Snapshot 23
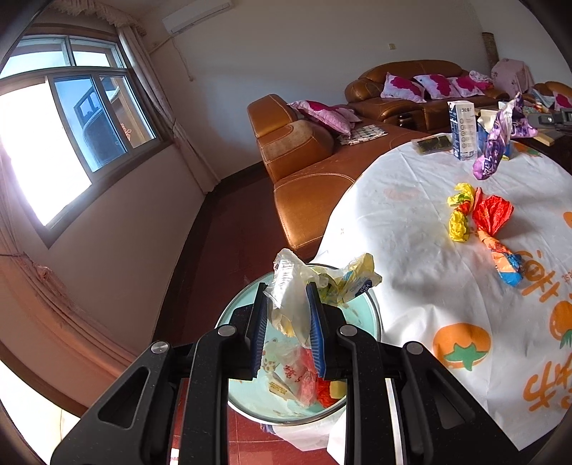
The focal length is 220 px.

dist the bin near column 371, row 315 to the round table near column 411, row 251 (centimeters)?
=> About 9.4 cm
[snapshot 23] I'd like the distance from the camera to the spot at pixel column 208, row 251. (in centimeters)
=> About 175.3 cm
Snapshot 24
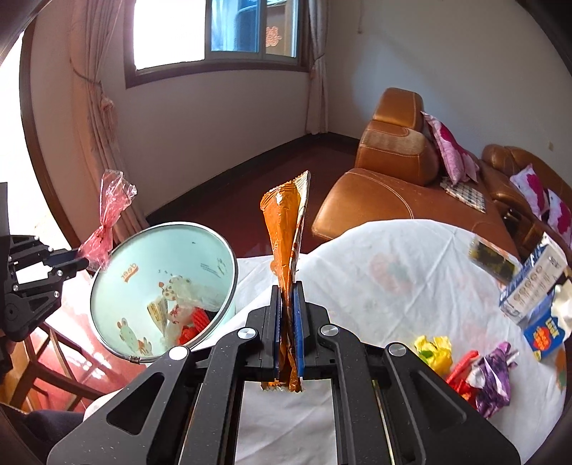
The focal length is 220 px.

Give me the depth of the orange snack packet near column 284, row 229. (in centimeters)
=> About 11.5 cm
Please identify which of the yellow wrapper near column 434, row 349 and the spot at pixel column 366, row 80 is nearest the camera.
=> The yellow wrapper near column 434, row 349
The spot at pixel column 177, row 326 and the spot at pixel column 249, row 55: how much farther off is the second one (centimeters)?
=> About 90.9 cm
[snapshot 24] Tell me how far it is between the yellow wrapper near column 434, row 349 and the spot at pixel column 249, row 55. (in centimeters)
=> About 191.0 cm
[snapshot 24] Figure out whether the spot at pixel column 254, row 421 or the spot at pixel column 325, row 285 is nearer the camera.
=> The spot at pixel column 254, row 421
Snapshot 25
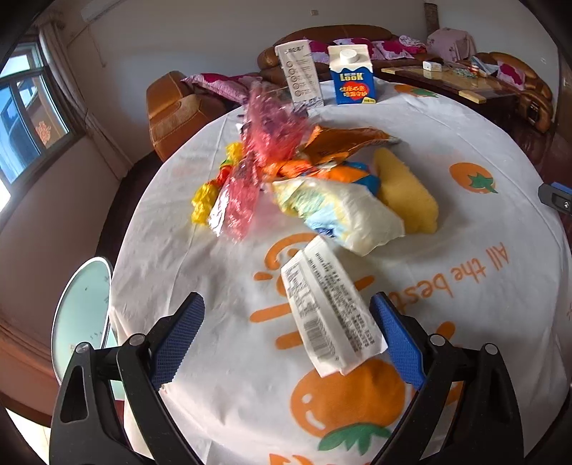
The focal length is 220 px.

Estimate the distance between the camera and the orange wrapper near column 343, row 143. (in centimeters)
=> About 16.5 cm
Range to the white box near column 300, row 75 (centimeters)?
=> About 30.1 cm
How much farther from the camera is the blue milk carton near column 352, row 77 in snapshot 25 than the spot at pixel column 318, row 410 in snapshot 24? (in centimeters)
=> 15.6 cm
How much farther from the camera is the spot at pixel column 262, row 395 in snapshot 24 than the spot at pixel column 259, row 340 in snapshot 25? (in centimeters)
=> 2.3 cm
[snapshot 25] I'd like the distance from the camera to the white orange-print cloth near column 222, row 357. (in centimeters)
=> About 11.4 cm
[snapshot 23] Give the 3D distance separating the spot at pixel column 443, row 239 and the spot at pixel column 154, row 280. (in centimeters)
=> About 147.1 cm
